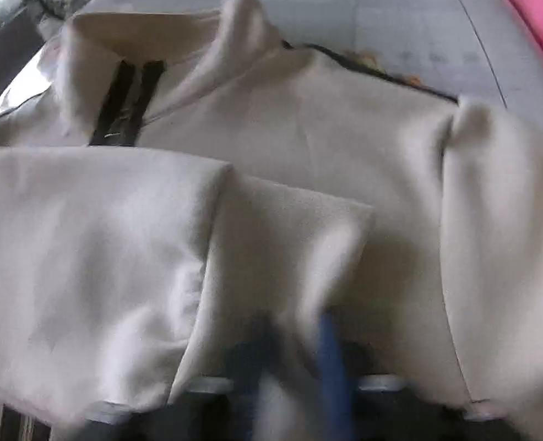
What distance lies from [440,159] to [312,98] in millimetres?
79

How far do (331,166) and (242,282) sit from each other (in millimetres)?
71

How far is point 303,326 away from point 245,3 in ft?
0.621

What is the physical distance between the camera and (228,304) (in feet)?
0.391

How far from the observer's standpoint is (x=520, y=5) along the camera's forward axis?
251mm

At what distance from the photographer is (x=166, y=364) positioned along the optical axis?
11.3cm

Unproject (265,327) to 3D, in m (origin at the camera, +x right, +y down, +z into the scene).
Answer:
(-0.002, 0.036, 0.112)

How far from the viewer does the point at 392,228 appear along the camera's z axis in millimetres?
131

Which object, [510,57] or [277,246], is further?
[510,57]

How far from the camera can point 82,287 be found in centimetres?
13.8

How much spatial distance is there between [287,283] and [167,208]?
57 millimetres

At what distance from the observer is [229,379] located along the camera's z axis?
0.079m

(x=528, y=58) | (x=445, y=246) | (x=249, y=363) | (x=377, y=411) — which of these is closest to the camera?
(x=377, y=411)

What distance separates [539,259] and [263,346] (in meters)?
0.110

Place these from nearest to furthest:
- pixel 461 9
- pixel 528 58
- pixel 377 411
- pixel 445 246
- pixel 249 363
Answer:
pixel 377 411
pixel 249 363
pixel 445 246
pixel 528 58
pixel 461 9

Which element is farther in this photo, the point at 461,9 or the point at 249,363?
the point at 461,9

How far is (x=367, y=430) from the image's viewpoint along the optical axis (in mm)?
63

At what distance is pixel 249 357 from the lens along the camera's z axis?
9.1cm

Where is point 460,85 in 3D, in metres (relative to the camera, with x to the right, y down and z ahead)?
(0.118, -0.088, 0.178)

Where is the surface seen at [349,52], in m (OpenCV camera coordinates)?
(0.053, -0.118, 0.212)

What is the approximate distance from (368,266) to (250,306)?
4.8 centimetres

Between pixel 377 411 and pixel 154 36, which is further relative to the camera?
pixel 154 36

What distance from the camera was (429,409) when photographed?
0.207 ft
